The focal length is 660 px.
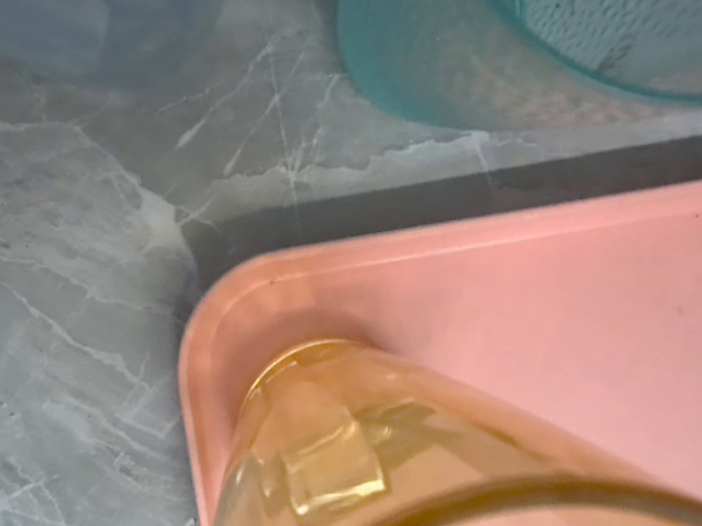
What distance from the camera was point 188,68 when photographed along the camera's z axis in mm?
197

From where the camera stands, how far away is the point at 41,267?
0.192m

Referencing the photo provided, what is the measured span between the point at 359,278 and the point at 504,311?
4.7 centimetres

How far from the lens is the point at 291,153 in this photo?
20.5 cm

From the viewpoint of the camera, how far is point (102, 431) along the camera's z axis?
0.654 ft

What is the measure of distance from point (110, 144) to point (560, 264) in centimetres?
14.4

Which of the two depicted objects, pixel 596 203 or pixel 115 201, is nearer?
pixel 115 201

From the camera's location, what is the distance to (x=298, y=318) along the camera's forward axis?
0.206m

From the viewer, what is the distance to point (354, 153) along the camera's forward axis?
21.0 centimetres

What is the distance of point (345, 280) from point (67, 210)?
0.089 meters

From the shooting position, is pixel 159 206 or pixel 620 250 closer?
pixel 159 206

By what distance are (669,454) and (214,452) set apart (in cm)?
14.6

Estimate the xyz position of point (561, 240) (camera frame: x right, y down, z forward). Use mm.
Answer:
(61, -6, 222)

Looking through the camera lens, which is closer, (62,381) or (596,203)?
(62,381)

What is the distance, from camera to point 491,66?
0.354 feet

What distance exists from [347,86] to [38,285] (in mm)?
113

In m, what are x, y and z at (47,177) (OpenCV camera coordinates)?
(-0.095, -0.025, 0.190)

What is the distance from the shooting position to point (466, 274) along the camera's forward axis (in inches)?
8.51

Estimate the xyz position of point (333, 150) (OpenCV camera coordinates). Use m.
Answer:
(-0.008, -0.032, 0.208)

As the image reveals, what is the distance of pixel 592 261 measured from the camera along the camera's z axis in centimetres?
22.4

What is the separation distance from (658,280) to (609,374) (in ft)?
0.102
